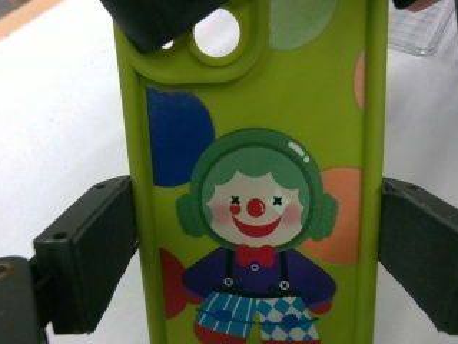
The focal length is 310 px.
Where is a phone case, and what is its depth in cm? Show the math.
Location: (254, 98)
Edge pixels: (130, 172), (381, 172)
Apparent size = 381 - 130 = 251 px
Actual size ~ 7.1 cm
Distance from the camera = focal length * actual size / apparent size = 310 * 7.1 / 251 = 8.8 cm
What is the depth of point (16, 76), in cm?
28.6
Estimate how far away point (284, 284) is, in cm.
9.1
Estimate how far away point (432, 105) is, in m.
0.205
